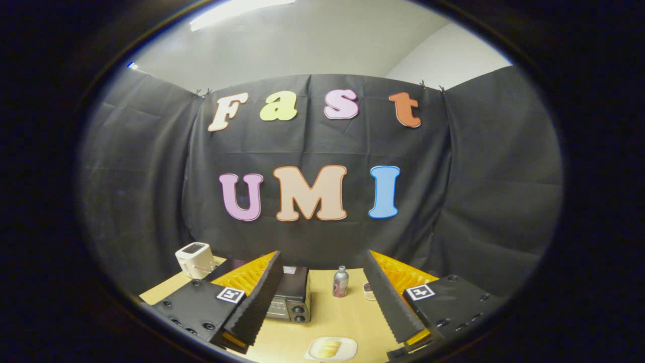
The slim can @ (341, 281) is at a depth of 0.547m.
The segment joining the slim can @ (341, 281) and the black toaster oven @ (292, 295) has a length of 0.242m.
From the lens, the black toaster oven @ (292, 295) is about 0.374m away.
